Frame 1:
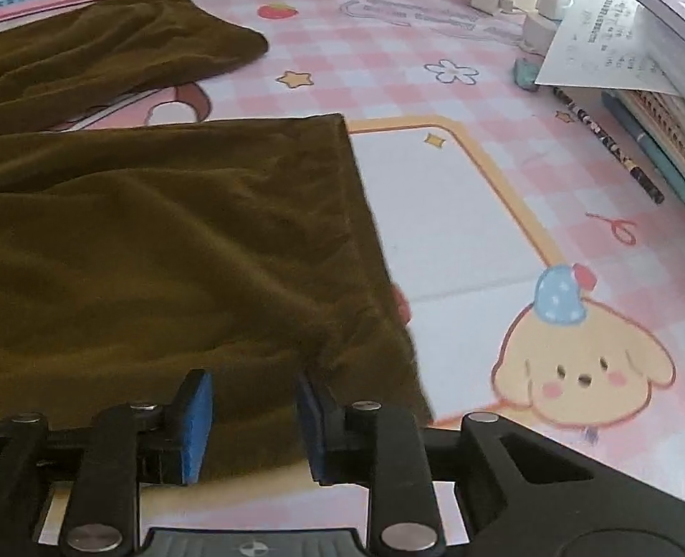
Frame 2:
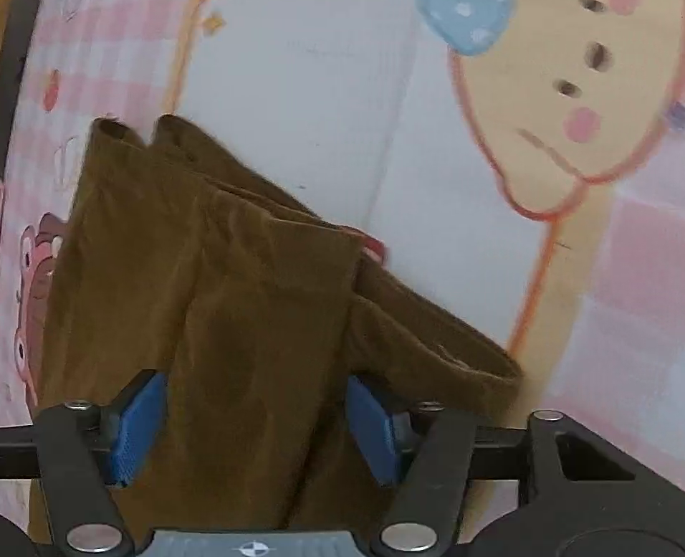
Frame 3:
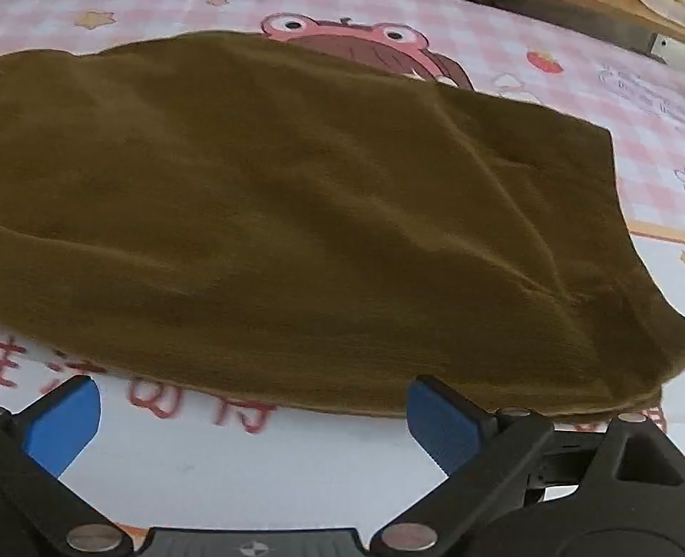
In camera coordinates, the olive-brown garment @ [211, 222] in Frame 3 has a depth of 24.3 cm.
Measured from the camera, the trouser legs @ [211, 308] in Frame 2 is 19.6 cm away.
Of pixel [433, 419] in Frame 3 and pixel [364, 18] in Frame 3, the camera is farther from pixel [364, 18] in Frame 3.
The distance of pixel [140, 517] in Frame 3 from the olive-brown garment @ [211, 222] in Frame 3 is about 13.5 cm.
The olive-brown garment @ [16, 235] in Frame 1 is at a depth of 22.2 cm.
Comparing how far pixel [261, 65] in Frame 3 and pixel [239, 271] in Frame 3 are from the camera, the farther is pixel [261, 65] in Frame 3.
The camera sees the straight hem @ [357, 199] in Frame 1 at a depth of 26.7 cm.
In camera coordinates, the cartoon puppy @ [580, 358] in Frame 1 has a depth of 22.7 cm.
